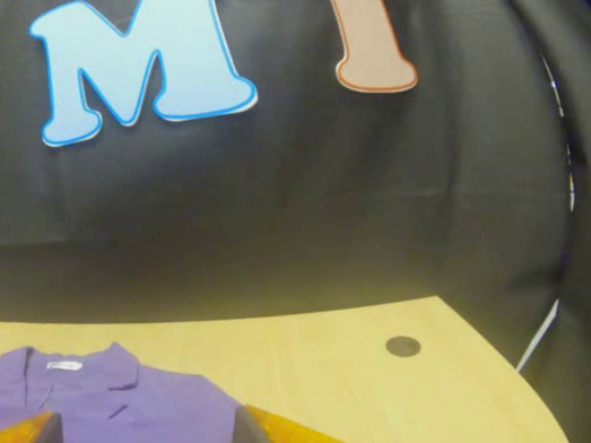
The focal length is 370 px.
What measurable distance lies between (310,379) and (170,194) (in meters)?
0.355

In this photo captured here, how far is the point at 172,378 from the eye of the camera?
0.390 m

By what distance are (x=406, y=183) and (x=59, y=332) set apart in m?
0.658

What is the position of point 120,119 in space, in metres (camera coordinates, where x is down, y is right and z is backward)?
(-0.180, -0.246, -0.479)

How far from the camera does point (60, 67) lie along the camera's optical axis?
1.483 feet

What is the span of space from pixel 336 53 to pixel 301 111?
0.409 feet

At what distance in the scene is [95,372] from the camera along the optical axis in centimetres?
37.9

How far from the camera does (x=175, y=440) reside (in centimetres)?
27.2

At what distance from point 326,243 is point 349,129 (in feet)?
0.664

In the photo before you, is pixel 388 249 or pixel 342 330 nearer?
pixel 342 330

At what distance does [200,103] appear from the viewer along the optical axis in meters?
0.487

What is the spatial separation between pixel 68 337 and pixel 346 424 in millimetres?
470

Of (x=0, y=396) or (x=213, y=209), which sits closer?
(x=0, y=396)

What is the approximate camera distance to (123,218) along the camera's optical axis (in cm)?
51.7

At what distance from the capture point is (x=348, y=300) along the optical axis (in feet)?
2.038

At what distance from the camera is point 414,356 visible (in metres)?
0.458

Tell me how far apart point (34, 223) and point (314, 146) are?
1.590 ft

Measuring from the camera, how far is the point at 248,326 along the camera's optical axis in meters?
0.556

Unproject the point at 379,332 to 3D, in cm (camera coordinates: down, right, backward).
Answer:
(18.0, 13.9, -52.7)

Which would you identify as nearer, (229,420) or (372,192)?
(229,420)

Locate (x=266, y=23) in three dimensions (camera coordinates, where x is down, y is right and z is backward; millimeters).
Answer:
(-335, -9, -481)
